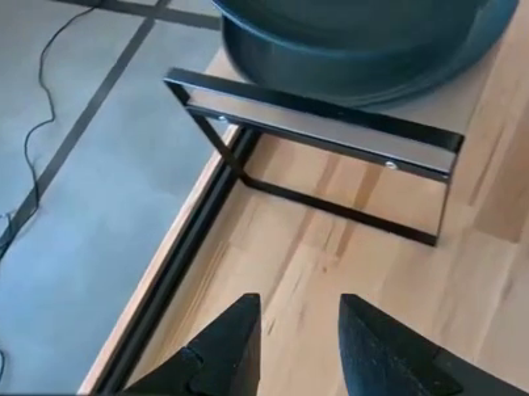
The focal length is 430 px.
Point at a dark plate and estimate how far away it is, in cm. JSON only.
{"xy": [356, 80], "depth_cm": 25.9}
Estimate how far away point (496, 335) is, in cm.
34.2
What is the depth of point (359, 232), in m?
0.406
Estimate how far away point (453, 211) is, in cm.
38.9
